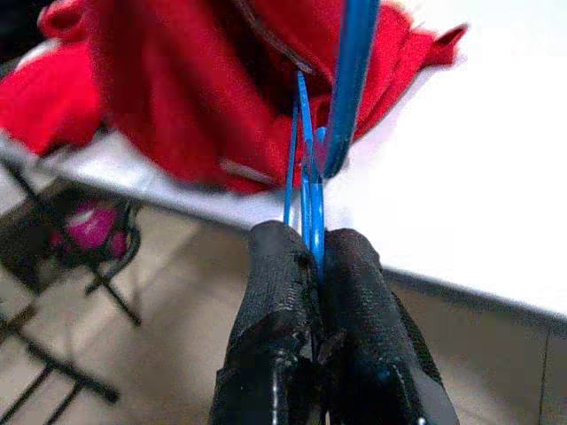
Query: How far away does the spot at pixel <514, 180> sit from the point where this was shot in centimetres? No need to be exact. Format: JSON
Result: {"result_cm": 22}
Query: How far away does the spot at pixel <522, 299> sit from the point where this was shot in centimetres? No need to be exact. Format: JSON
Result: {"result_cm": 17}
Query: How far away does the spot at pixel <150, 70> sit from the point where this was shot in centimetres? No need to be exact. Format: JSON
Result: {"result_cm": 21}
Query: How far away does the spot at pixel <558, 194> sit from the point where this was shot in centimetres? No need to be exact. Format: JSON
Result: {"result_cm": 21}
Query: How far away does the spot at pixel <384, 81> sit from the point where this was shot in centimetres? No need to be exact. Format: JSON
Result: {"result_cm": 31}
